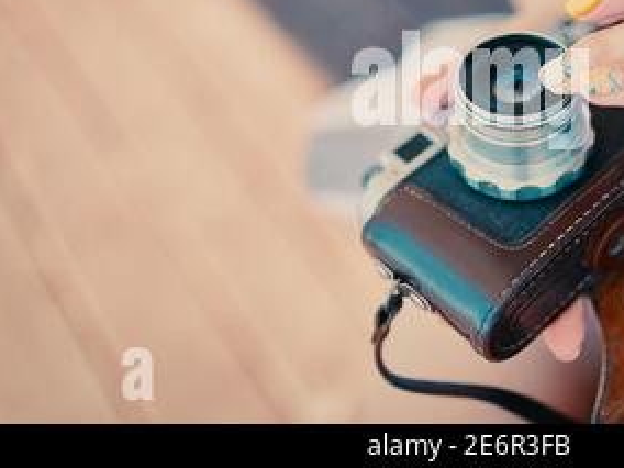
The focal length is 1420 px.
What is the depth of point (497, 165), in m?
0.460
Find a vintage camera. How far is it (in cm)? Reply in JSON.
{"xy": [517, 196], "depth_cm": 46.6}
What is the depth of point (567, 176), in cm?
46.7
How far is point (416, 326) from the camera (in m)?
0.562
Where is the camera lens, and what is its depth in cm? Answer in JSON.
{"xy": [517, 121], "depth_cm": 44.7}
